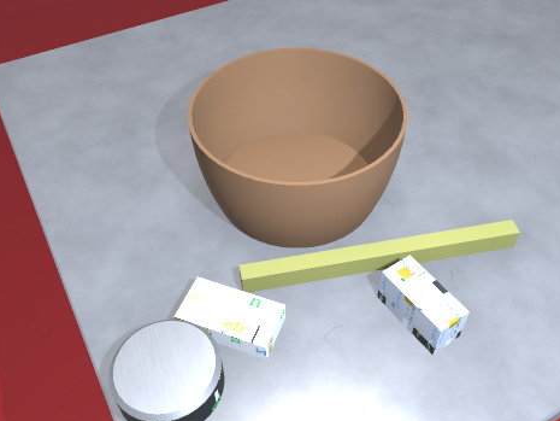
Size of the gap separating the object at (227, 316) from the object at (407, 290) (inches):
3
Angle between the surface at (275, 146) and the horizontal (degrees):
0
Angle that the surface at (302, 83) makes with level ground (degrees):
83
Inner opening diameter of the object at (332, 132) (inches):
8
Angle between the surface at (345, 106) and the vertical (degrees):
11
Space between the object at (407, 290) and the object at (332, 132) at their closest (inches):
2
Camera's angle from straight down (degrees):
42
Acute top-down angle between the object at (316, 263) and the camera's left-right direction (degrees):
11
